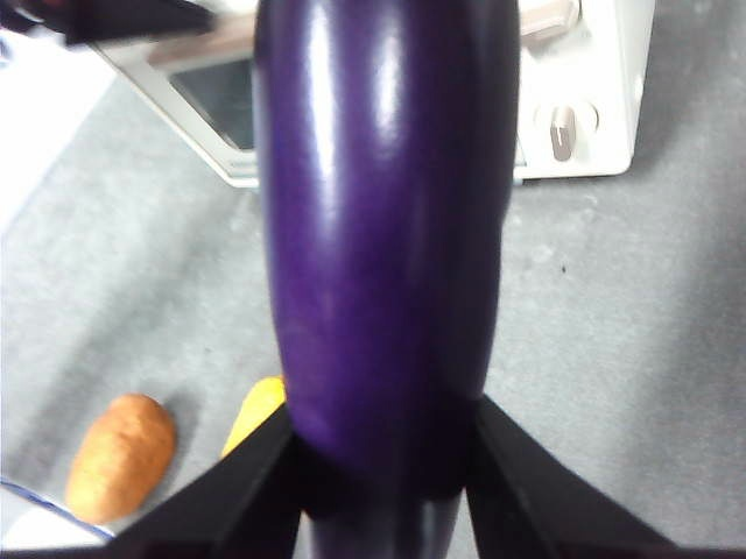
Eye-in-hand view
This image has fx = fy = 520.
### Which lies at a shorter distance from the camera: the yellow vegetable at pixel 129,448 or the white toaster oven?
The white toaster oven, I think.

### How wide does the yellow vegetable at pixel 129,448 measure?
Roughly 6.1 centimetres.

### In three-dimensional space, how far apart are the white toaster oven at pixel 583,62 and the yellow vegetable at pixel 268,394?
Around 27.8 centimetres, point to point.

